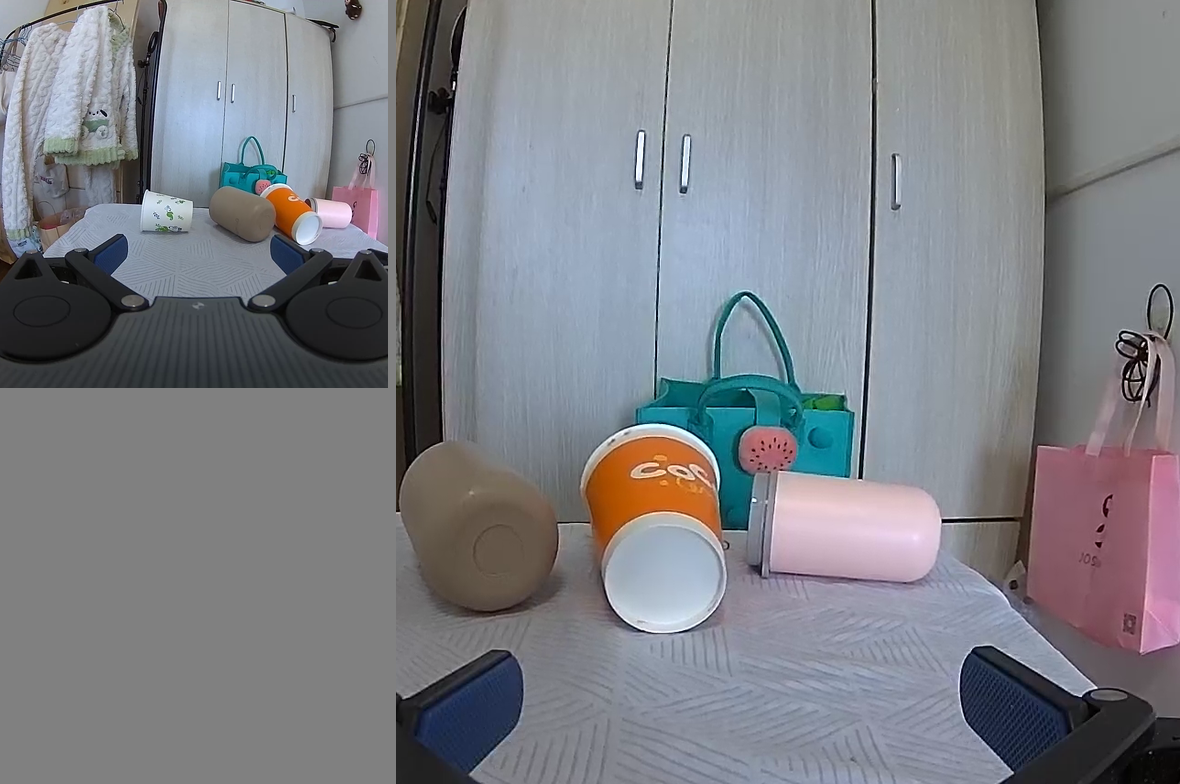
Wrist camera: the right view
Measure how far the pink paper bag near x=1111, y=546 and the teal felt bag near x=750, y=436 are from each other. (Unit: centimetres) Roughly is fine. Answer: 52 centimetres
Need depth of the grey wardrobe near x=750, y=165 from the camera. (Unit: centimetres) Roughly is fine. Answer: Roughly 108 centimetres from the viewpoint.
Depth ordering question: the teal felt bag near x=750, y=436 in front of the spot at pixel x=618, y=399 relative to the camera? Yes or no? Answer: Yes.
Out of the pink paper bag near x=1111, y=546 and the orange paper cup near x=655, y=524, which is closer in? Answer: The orange paper cup, by the look of it.
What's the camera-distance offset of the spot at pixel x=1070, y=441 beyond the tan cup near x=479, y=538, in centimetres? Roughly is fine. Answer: Close to 84 centimetres.
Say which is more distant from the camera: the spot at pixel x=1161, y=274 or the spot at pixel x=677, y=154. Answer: The spot at pixel x=677, y=154 lies farther out.
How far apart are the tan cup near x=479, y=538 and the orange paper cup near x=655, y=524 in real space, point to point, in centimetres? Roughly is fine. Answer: My estimate is 9 centimetres.
